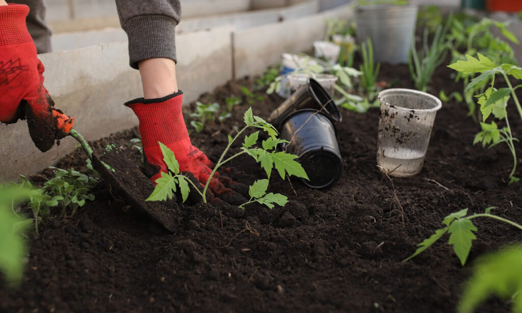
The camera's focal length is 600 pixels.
how far apart the soil-streaked plastic cup located at (405, 130) and the young plant sprout located at (247, 149)
Use metres. Answer: 0.280
Nearer to camera: the spot at (165, 86), or the spot at (9, 112)? Answer: spot at (9, 112)
Report the depth value at the soil-streaked plastic cup located at (405, 130). Use metres. Answer: 0.893
